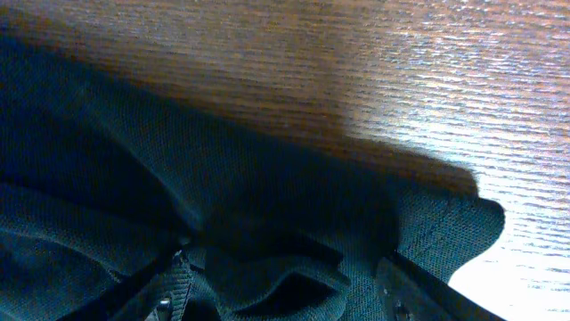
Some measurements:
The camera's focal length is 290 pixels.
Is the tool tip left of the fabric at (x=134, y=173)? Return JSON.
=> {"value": false}
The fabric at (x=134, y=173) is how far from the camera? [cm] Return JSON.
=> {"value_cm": 9.8}
